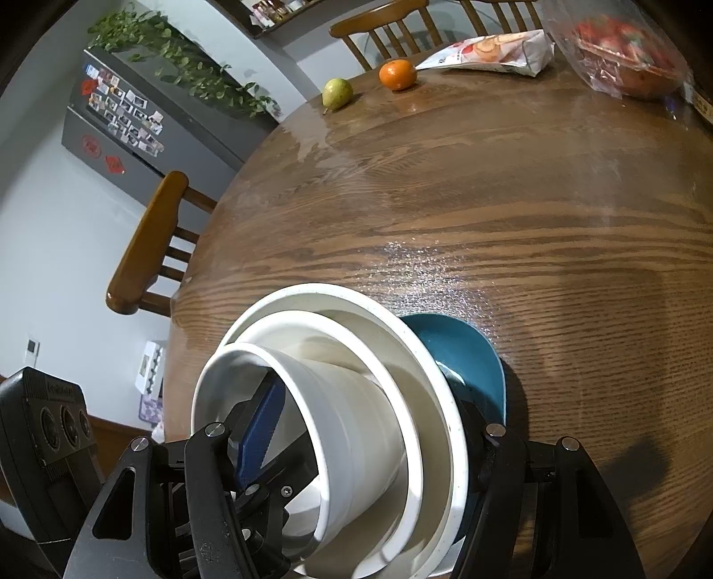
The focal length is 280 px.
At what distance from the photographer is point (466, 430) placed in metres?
0.077

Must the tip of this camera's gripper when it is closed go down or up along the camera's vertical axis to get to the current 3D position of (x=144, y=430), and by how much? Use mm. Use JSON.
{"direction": "down", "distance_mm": 775}

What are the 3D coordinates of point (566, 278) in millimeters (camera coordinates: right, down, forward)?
(131, -16, 132)

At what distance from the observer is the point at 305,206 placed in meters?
0.310

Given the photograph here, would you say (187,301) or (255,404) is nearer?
(255,404)

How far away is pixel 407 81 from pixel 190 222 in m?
1.581

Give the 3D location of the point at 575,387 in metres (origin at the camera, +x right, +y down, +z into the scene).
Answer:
(0.121, 0.046, 0.108)

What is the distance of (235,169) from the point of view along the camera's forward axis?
107.6cm

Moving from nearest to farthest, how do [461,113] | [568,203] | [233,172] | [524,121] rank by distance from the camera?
[568,203] < [524,121] < [461,113] < [233,172]

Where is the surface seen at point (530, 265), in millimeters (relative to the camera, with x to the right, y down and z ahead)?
(113, -25, 149)

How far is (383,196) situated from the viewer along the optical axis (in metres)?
0.246

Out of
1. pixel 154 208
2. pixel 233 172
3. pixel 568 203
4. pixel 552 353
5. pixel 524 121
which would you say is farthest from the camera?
pixel 233 172

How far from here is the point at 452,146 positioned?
22.7 centimetres

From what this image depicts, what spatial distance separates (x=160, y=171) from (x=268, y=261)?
1.355 metres

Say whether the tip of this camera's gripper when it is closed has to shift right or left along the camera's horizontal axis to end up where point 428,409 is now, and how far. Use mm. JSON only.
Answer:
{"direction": "right", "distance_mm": 24}

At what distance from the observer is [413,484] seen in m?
0.068

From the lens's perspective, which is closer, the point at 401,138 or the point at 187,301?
the point at 401,138

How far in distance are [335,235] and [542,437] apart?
0.770ft

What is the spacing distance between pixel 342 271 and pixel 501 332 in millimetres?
139

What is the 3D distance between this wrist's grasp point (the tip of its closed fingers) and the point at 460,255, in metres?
0.113

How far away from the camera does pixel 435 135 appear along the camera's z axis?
24.7 centimetres

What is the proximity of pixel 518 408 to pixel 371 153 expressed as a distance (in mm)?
296

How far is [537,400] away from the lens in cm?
11.8

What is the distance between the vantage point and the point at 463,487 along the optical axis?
0.198 feet

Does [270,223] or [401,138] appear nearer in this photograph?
[401,138]

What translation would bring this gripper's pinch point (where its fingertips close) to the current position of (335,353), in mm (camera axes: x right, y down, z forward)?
(-9, -16, -18)

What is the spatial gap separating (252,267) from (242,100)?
1.248 metres
